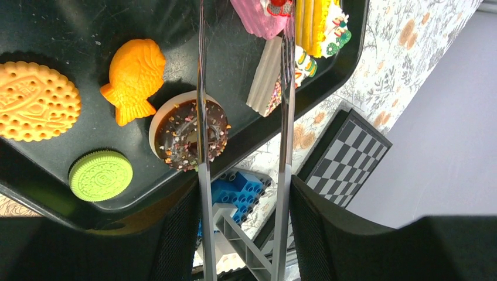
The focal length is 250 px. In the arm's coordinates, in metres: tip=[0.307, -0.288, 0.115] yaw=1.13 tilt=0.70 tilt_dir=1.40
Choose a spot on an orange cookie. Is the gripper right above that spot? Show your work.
Orange cookie: pixel (40, 100)
Spot straight below the gripper: (189, 121)
Offset right in the picture: about -0.077 m
Offset up in the picture: about 0.037 m
Picture right, in the arm's axes = (cos(yaw), sin(yaw)) = (cos(1.13), sin(1.13)) = (0.427, 0.904)
Picture up, in the arm's axes = (-sin(yaw), cos(yaw)) = (-0.904, 0.427)
Move = offset right * picture right + offset up * picture up = -0.077 * (0.427, 0.904) + 0.037 * (-0.904, 0.427) = (-0.066, -0.054) m
New position = tip + move = (0.307, -0.288) + (-0.066, -0.054) = (0.241, -0.342) m
Length of the move = sqrt((-0.066)^2 + (-0.054)^2) = 0.085 m
Lined up (within 0.02 m)? 0.085 >= 0.02, so no
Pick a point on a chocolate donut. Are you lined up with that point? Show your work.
Chocolate donut: pixel (173, 125)
Spot straight below the gripper: (189, 121)
Offset right in the picture: about -0.011 m
Offset up in the picture: about 0.000 m
Picture right, in the arm's axes = (cos(yaw), sin(yaw)) = (cos(1.13), sin(1.13)) = (0.427, 0.904)
Picture up, in the arm's axes = (-sin(yaw), cos(yaw)) = (-0.904, 0.427)
Move = offset right * picture right + offset up * picture up = -0.011 * (0.427, 0.904) + 0.000 * (-0.904, 0.427) = (-0.005, -0.010) m
New position = tip + move = (0.307, -0.288) + (-0.005, -0.010) = (0.302, -0.298) m
Length of the move = sqrt((-0.005)^2 + (-0.010)^2) = 0.011 m
Lined up (within 0.02 m)? 0.011 < 0.02, so yes
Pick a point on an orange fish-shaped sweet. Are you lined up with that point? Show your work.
Orange fish-shaped sweet: pixel (139, 60)
Spot straight below the gripper: (189, 121)
Offset right in the picture: about -0.020 m
Offset up in the picture: about 0.049 m
Picture right, in the arm's axes = (cos(yaw), sin(yaw)) = (cos(1.13), sin(1.13)) = (0.427, 0.904)
Picture up, in the arm's axes = (-sin(yaw), cos(yaw)) = (-0.904, 0.427)
Move = offset right * picture right + offset up * picture up = -0.020 * (0.427, 0.904) + 0.049 * (-0.904, 0.427) = (-0.053, 0.003) m
New position = tip + move = (0.307, -0.288) + (-0.053, 0.003) = (0.254, -0.285) m
Length of the move = sqrt((-0.053)^2 + 0.003^2) = 0.053 m
Lined up (within 0.02 m)? 0.053 >= 0.02, so no
